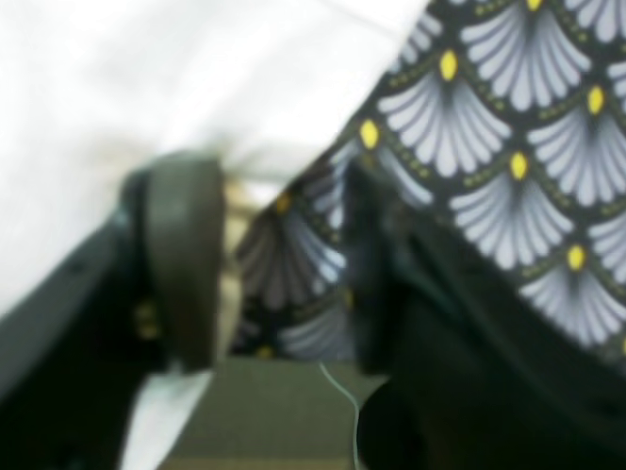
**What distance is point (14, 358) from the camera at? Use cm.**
about 6.2 centimeters

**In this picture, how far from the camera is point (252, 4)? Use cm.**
about 11.0 centimeters

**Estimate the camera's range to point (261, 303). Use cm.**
about 12.1 centimeters

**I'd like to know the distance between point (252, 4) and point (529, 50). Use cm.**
about 6.7 centimeters

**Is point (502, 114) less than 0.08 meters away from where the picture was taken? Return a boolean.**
false

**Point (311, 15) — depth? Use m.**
about 0.113 meters

